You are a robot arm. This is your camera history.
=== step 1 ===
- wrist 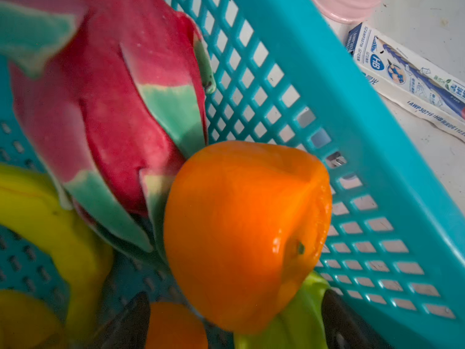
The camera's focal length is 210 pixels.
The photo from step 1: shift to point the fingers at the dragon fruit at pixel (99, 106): 4.6 cm to the left; 7.7 cm up
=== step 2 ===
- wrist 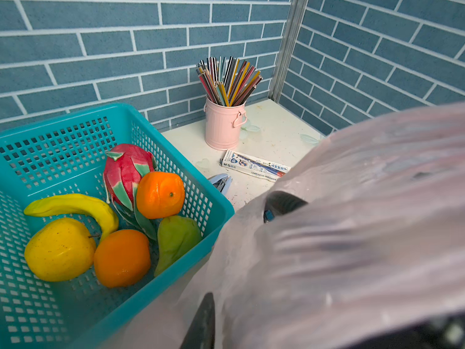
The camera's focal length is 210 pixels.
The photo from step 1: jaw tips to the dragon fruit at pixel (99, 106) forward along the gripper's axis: 1.4 cm
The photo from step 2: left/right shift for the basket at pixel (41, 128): 32.4 cm to the left
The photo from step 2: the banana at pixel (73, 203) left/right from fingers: 26.2 cm to the left
